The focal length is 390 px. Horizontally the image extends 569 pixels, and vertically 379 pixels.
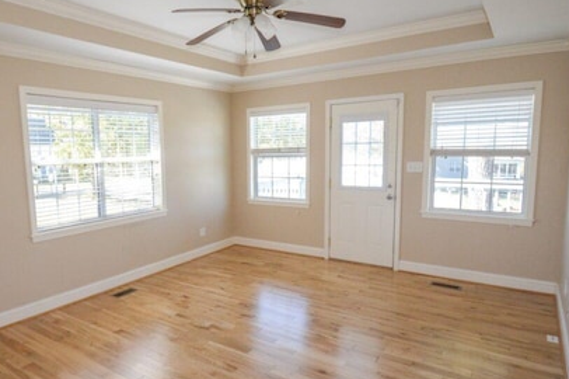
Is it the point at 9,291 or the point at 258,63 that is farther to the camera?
the point at 258,63

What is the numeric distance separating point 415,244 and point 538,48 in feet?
7.68

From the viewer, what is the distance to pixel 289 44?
472 centimetres

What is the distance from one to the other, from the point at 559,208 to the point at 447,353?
2179mm

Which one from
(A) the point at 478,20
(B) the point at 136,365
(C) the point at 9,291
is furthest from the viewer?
(A) the point at 478,20

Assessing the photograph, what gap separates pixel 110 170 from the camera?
4.19m

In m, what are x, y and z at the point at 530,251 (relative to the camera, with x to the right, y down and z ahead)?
(2.50, 0.66, 4.51)

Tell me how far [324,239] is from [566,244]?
2.58m

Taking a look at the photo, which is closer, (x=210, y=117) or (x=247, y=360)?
(x=247, y=360)

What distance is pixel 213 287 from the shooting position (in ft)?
14.4

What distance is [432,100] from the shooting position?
15.8ft

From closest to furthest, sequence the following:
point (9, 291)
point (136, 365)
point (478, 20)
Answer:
1. point (136, 365)
2. point (9, 291)
3. point (478, 20)

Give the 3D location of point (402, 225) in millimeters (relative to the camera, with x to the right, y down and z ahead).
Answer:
(1401, 447, 5079)

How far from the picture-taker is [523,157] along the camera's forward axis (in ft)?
14.7

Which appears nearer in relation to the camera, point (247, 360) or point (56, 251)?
point (247, 360)

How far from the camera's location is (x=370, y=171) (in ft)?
17.2

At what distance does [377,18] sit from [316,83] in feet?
4.98

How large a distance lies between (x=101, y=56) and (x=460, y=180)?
13.5 ft

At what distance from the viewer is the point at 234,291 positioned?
14.0 ft

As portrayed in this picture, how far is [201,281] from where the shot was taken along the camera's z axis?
14.9 ft

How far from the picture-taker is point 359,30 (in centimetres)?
432

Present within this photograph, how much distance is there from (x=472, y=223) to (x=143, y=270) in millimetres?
3851

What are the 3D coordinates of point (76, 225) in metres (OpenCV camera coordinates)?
(-2.20, 0.38, 3.83)
